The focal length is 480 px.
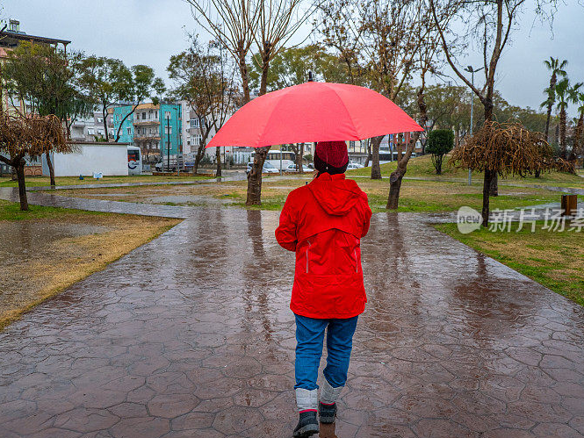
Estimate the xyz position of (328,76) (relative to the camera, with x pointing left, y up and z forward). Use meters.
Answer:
(-2.93, 11.54, 38.69)

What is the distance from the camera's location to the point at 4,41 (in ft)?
209

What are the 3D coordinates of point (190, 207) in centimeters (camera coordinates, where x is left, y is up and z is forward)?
(348, 39, 1638)

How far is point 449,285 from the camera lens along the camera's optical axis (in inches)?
253

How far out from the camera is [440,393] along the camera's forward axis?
3.40 meters

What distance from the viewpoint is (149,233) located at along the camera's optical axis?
36.0 ft

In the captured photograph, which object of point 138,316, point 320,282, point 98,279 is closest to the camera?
point 320,282

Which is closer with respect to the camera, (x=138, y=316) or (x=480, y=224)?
(x=138, y=316)

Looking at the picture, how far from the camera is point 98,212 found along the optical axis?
585 inches

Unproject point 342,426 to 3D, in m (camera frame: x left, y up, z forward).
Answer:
(-0.32, -1.30, 3.00)

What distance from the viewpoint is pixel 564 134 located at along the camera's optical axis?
38.8 m

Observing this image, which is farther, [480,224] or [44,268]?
[480,224]

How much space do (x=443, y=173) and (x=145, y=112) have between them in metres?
56.3

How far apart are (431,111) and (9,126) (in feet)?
133

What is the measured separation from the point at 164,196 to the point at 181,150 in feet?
186

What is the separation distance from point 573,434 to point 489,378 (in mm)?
792

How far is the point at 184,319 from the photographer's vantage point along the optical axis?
196 inches

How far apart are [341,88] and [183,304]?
3.44 m

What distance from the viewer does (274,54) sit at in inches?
623

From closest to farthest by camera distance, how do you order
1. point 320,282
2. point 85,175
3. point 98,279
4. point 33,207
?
point 320,282, point 98,279, point 33,207, point 85,175

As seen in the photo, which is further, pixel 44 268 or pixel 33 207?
pixel 33 207

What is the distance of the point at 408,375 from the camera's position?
3.70 m

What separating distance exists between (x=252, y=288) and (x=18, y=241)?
6.14 metres
